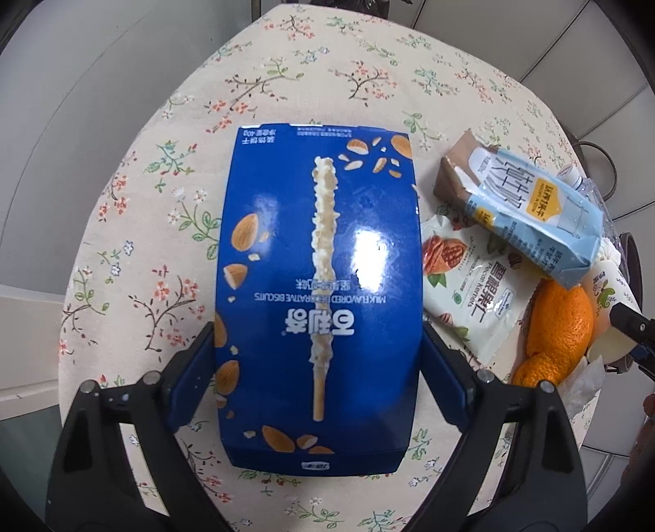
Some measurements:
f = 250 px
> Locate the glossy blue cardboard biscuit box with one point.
column 319, row 295
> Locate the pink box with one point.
This image doesn't seem to have a pink box in it.
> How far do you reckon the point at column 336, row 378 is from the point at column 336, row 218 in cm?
Estimated: 6.6 cm.
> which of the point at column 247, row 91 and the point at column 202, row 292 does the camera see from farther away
The point at column 247, row 91 is further.
